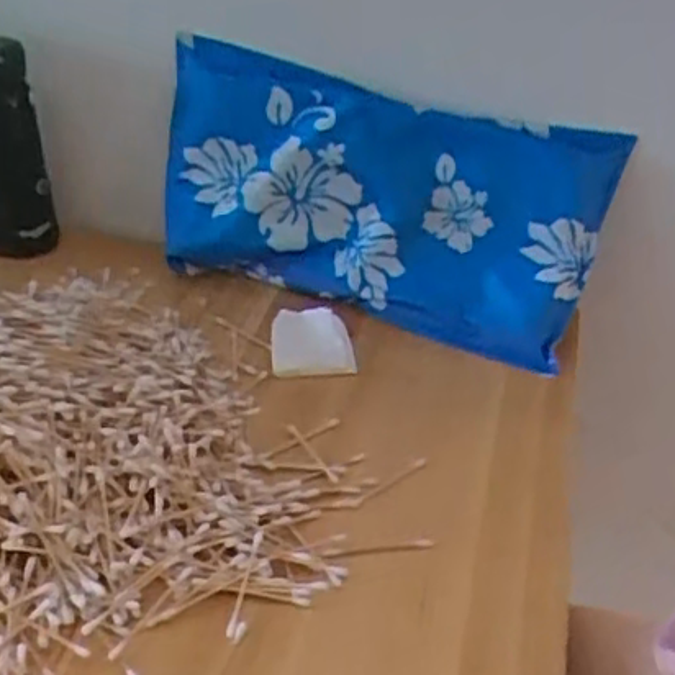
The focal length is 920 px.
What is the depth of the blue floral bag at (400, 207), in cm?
70.9
